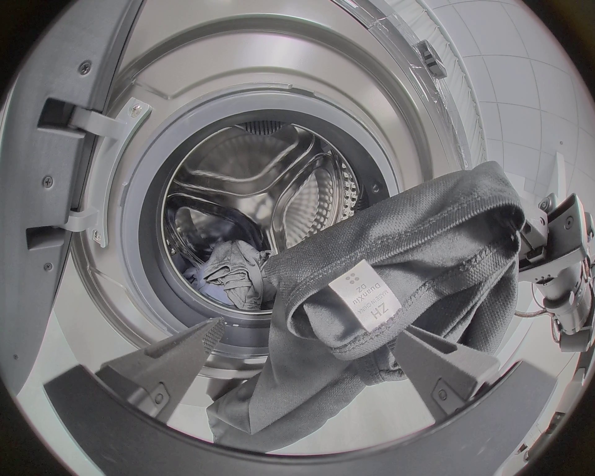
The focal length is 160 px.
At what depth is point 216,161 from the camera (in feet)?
1.12

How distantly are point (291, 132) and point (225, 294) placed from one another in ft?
1.35

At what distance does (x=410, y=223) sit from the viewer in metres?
0.07

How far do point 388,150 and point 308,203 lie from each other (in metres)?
0.32

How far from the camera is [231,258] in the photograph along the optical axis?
0.29 m

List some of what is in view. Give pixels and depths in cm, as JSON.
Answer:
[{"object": "garment", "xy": [403, 260], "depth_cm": 6.8}]

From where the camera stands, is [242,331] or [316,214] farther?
[316,214]

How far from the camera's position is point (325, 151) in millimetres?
411

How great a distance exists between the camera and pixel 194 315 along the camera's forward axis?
185 mm

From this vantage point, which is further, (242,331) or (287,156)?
(287,156)

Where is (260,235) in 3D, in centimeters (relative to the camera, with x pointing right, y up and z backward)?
(-9.6, 0.7, -43.4)

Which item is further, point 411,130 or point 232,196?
point 232,196

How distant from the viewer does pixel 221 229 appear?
1.366ft

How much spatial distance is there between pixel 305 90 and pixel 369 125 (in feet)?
0.23

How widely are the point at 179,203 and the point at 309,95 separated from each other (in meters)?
0.40

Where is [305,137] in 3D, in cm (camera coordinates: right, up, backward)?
(2.6, 26.7, -38.5)

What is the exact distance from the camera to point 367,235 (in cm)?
8.0

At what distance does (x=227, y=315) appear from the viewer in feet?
0.76
